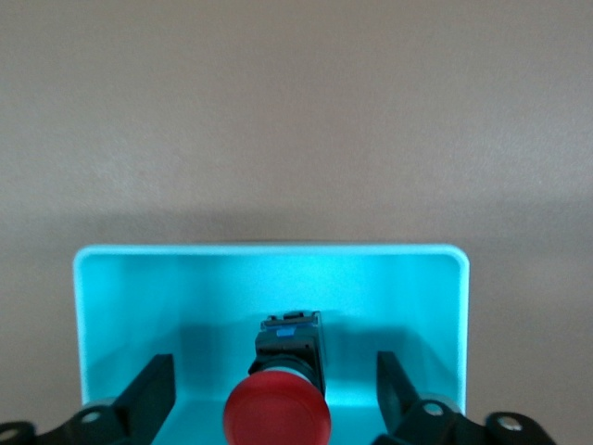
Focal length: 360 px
What depth would a depth sensor at the camera report for the spot at pixel (561, 371)? [centimeters] Number only. 18.8
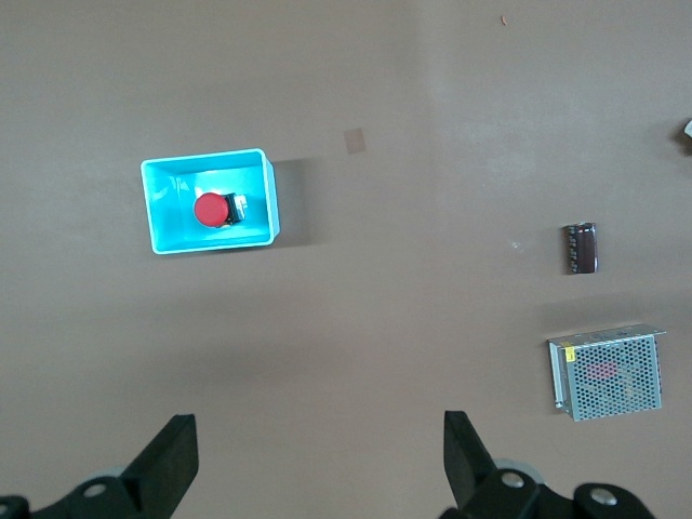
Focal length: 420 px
What depth would a depth sensor at the camera report for the spot at pixel (151, 487)? [centimeters] Number only. 11.7
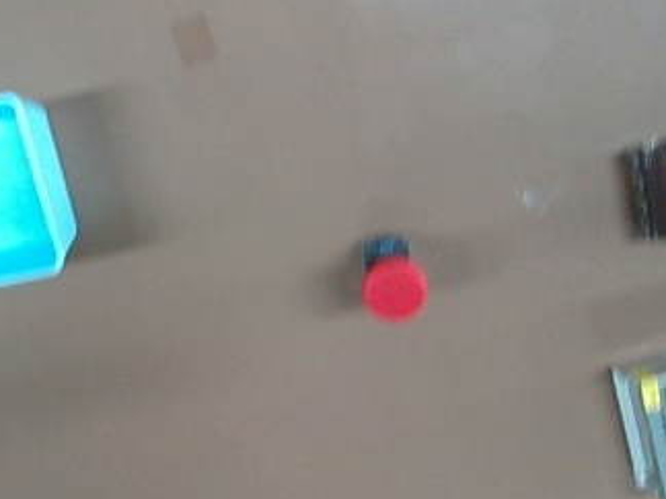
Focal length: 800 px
What depth would a depth sensor at the camera report for the spot at pixel (342, 380)? [centimeters] Number only. 56.7
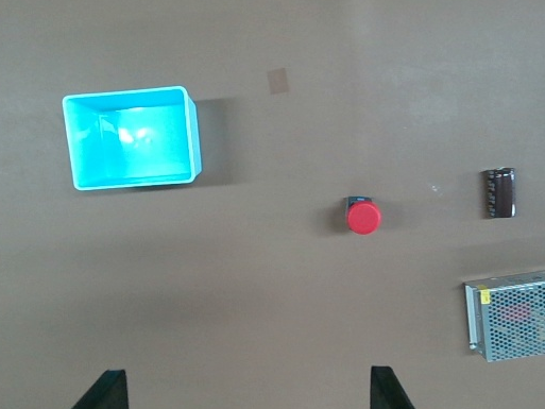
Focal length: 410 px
What depth would a depth sensor at the camera report for the spot at pixel (484, 21)? [centimeters] Number only. 50.8
